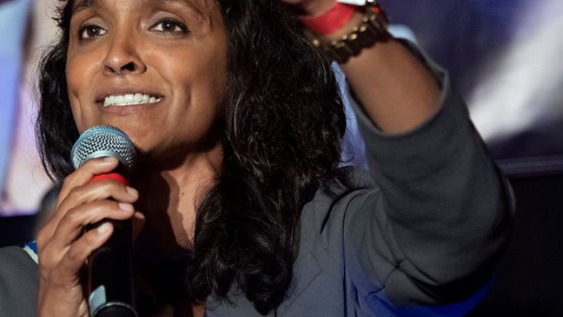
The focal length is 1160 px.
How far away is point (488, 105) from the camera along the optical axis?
129 inches

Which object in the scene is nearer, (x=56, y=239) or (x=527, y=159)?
(x=56, y=239)

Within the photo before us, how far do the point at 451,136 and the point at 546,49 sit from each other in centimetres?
187

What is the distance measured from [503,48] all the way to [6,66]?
159cm

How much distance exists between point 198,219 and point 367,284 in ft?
1.26

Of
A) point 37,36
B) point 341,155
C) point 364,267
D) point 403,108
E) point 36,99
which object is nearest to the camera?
point 403,108

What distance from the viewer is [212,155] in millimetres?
2177

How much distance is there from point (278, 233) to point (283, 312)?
150 mm

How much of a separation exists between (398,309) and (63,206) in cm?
54

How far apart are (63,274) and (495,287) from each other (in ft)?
6.56

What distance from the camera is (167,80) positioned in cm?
200

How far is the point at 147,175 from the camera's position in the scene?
2097 mm

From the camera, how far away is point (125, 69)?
1.96 m

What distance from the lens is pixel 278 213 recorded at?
2056 mm

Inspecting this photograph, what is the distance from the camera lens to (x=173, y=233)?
6.92 feet

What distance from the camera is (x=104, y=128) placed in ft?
5.96

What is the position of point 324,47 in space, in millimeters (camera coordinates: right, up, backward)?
(55, 143, -1488)

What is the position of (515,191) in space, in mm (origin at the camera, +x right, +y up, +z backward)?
(671, -93, -3402)

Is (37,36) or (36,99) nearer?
(36,99)

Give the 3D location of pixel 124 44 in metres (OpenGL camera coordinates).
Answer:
(-0.27, 0.20, -1.99)

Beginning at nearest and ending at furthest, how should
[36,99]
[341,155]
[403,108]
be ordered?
[403,108], [341,155], [36,99]

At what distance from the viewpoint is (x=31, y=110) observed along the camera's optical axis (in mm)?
3683

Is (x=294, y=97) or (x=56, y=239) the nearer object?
(x=56, y=239)
